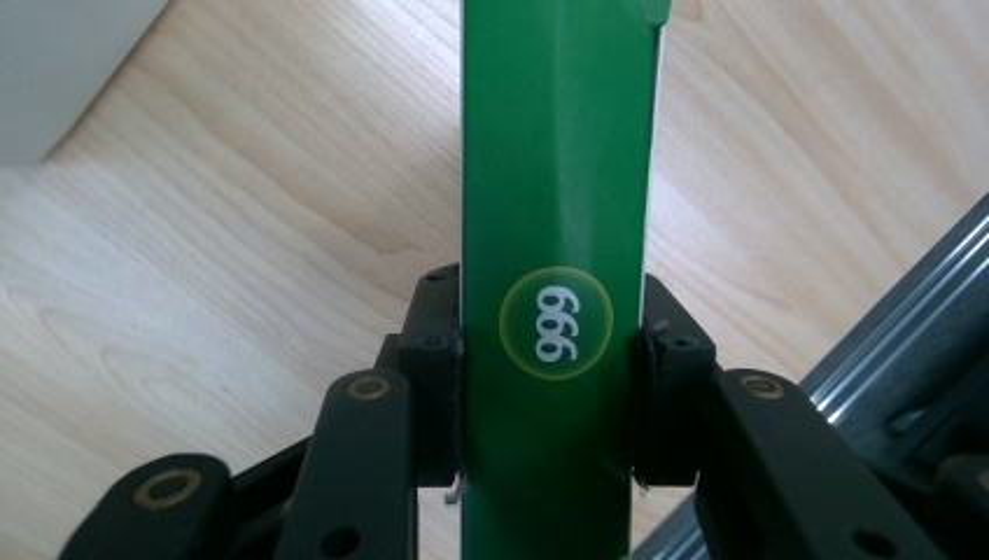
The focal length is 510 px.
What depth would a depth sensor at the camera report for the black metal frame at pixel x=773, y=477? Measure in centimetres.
6.9 cm
